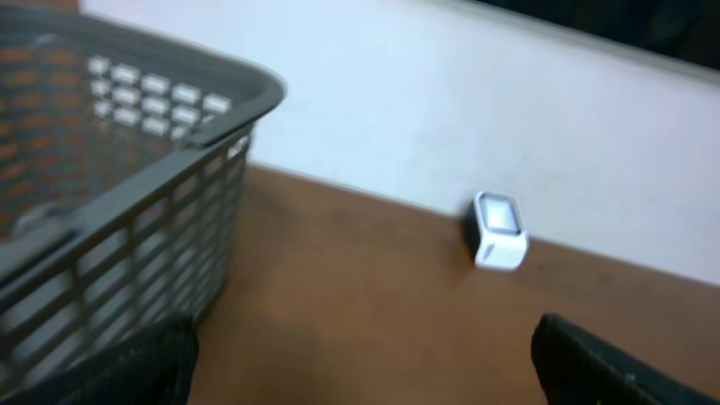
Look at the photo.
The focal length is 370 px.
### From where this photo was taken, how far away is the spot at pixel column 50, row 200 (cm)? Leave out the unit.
45.7

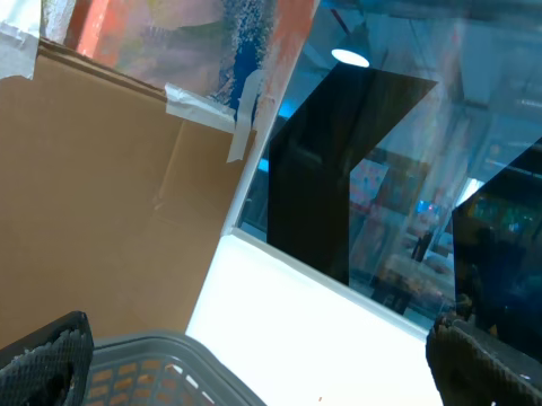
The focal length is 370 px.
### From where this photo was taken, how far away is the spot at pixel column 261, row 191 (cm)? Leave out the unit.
88.9

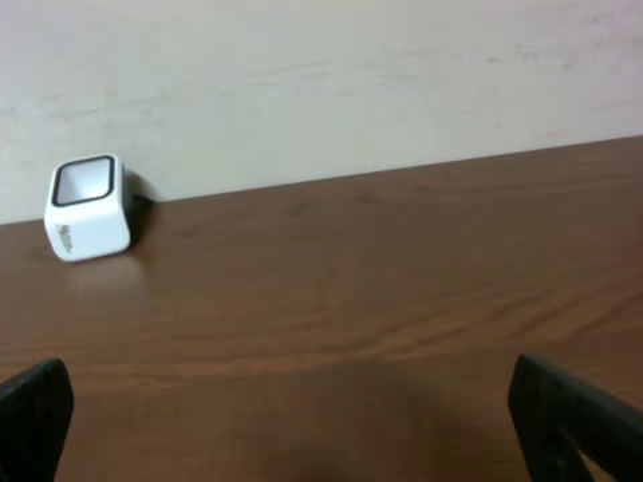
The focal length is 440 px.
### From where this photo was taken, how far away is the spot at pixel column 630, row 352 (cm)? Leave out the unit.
30.0

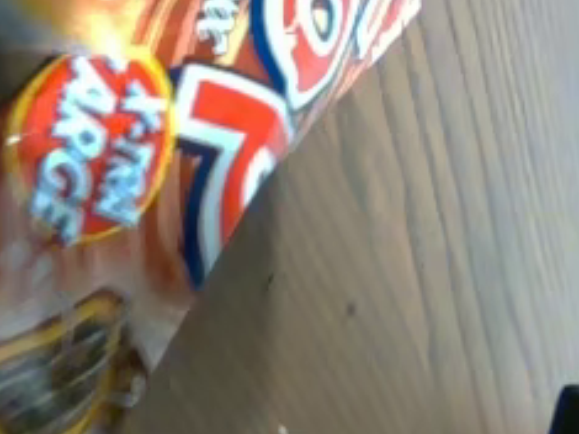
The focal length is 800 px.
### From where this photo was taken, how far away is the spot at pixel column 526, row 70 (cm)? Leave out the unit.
27.8

